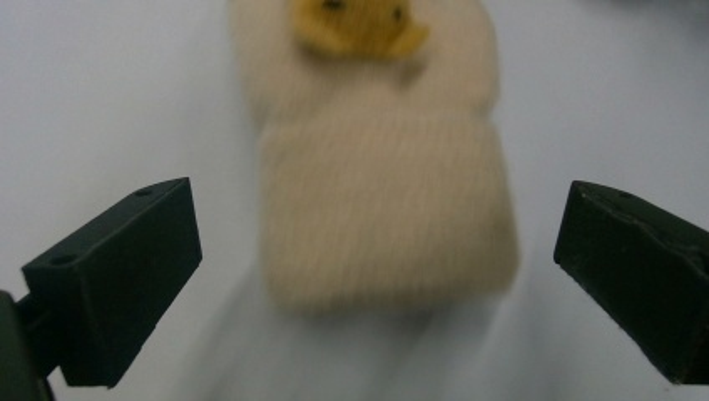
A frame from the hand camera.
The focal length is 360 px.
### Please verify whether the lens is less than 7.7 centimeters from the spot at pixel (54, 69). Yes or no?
no

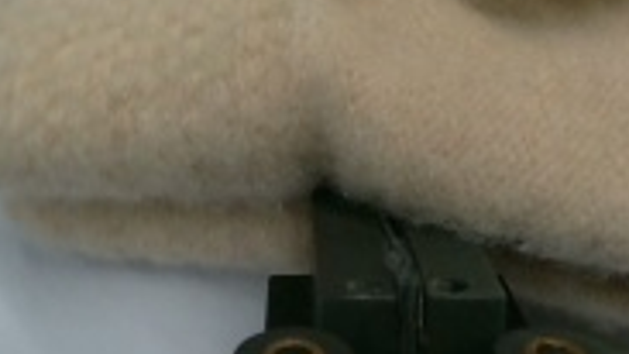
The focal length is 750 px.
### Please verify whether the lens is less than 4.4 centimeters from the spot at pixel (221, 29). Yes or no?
no

